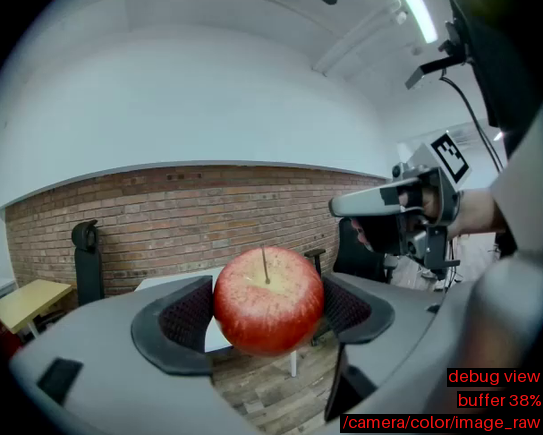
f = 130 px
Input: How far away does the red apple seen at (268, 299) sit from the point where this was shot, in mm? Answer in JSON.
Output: {"result_mm": 62}
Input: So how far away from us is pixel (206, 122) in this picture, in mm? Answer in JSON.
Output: {"result_mm": 672}
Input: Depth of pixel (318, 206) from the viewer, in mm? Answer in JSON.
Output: {"result_mm": 1275}
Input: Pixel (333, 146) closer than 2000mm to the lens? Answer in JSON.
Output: {"result": true}
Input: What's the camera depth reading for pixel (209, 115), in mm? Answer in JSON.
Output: {"result_mm": 678}
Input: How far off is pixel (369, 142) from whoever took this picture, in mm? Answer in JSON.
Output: {"result_mm": 1637}
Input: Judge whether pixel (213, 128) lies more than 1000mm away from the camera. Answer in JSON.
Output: {"result": false}
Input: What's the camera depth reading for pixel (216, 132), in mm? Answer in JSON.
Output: {"result_mm": 704}
